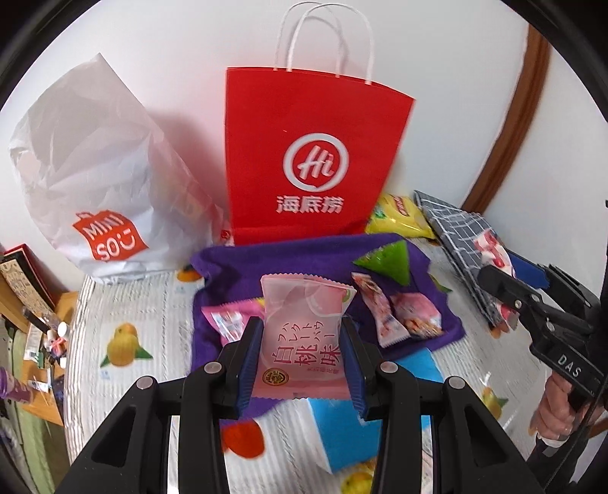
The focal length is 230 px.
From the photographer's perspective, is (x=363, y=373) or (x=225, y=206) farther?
(x=225, y=206)

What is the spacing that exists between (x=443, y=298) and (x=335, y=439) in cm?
25.8

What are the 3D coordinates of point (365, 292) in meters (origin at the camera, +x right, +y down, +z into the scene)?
(0.095, 0.040, 0.327)

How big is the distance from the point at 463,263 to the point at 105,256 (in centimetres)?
59.0

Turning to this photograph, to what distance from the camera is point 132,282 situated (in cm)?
29.7

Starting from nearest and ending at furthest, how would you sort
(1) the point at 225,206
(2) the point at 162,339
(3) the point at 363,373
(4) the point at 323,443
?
(3) the point at 363,373, (4) the point at 323,443, (2) the point at 162,339, (1) the point at 225,206

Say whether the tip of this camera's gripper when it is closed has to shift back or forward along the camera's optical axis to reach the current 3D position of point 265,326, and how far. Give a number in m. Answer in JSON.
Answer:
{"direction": "back", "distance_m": 0.020}

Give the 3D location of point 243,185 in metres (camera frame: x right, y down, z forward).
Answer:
(-0.072, -0.100, 0.278)

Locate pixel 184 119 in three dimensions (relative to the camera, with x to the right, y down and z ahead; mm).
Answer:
(-169, -213, 263)

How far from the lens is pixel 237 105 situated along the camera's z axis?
0.196 metres

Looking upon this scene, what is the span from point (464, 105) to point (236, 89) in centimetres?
48.5

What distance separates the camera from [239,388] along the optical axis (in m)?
0.067

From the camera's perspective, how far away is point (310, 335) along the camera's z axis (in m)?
0.106

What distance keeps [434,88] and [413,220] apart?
0.287 meters

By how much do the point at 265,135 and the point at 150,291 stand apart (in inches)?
10.48

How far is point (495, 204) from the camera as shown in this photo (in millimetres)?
501

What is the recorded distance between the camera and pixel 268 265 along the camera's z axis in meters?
0.345

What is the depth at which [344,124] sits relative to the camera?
0.785ft

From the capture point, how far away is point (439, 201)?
20.87 inches

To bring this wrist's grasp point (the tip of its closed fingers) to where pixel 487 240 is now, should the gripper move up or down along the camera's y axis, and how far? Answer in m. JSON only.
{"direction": "up", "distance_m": 0.053}

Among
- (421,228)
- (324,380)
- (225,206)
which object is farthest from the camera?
(421,228)

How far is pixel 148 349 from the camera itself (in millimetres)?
238

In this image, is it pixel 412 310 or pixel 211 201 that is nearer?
pixel 412 310

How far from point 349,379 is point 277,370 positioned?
0.108 feet

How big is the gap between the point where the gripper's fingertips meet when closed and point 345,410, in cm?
11.5

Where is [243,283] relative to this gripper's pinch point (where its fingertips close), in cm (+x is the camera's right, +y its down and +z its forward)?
(-7.9, -0.8, 19.4)

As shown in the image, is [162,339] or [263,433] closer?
[263,433]
